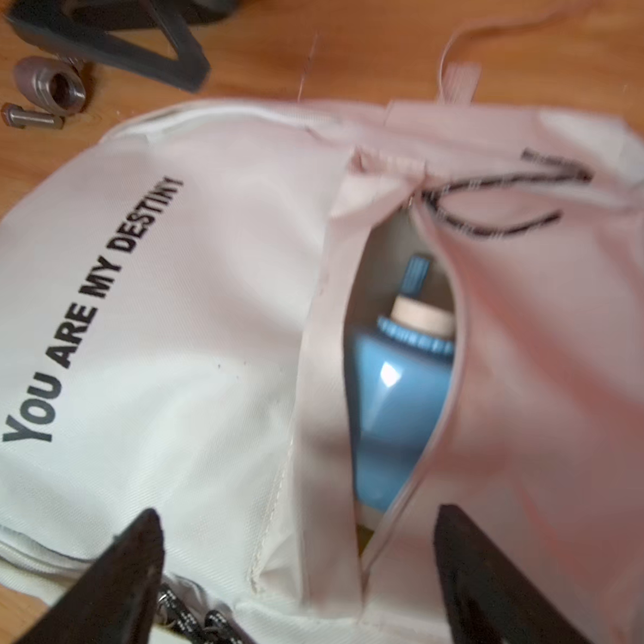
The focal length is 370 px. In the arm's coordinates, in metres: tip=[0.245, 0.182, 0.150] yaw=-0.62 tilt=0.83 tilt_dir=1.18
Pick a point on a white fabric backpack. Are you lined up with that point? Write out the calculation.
White fabric backpack: pixel (136, 363)
Going straight down, the gripper lands at: (359, 490)
Offset right in the image ≈ -0.081 m
Offset up in the image ≈ 0.052 m
Image right, in the arm's axes = (cos(yaw), sin(yaw)) = (cos(-0.62), sin(-0.62)) = (0.814, -0.581)
Image up, in the arm's axes = (-sin(yaw), cos(yaw)) = (0.581, 0.814)
Move = offset right * image right + offset up * image up = -0.081 * (0.814, -0.581) + 0.052 * (0.581, 0.814) = (-0.036, 0.089) m
Goal = tip + move = (0.245, 0.182) + (-0.036, 0.089) = (0.209, 0.271) m
Length of the move = sqrt((-0.036)^2 + 0.089^2) = 0.096 m
Lined up (within 0.02 m)? 0.096 >= 0.02, so no
